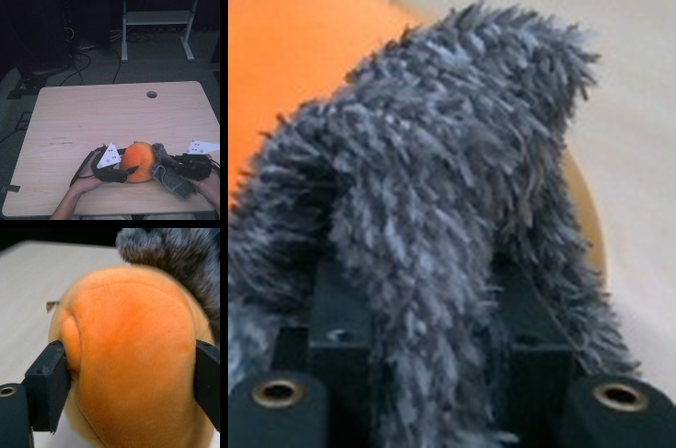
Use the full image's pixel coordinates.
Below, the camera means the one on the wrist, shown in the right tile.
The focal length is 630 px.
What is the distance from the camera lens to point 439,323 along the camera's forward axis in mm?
72

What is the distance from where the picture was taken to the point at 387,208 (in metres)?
0.077

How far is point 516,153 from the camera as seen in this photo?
84mm

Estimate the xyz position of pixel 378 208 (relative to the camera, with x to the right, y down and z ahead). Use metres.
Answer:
(-0.009, -0.002, 0.078)

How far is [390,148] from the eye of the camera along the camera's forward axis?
0.253 feet

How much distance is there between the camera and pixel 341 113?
0.079m

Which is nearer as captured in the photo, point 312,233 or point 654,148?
point 312,233

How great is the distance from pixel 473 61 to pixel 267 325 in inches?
1.80

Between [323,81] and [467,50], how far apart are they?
0.036 m

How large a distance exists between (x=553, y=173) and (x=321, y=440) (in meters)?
0.055

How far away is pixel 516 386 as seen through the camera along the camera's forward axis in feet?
0.234

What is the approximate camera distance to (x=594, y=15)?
0.395 m

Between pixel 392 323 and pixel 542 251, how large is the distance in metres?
0.032

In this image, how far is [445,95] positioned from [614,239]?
0.191 m

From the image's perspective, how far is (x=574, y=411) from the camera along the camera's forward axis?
0.068 m

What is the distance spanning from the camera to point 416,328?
0.072 meters

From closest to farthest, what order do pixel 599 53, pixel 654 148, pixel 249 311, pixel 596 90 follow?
pixel 249 311 → pixel 654 148 → pixel 596 90 → pixel 599 53

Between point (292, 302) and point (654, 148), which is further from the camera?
point (654, 148)

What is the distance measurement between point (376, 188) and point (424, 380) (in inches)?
0.96

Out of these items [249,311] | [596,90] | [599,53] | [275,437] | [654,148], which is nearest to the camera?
[275,437]

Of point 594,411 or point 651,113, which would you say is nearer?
point 594,411

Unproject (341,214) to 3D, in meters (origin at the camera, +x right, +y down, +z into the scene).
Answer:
(-0.015, -0.001, 0.081)

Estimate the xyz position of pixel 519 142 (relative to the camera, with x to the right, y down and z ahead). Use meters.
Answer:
(0.008, -0.011, 0.085)
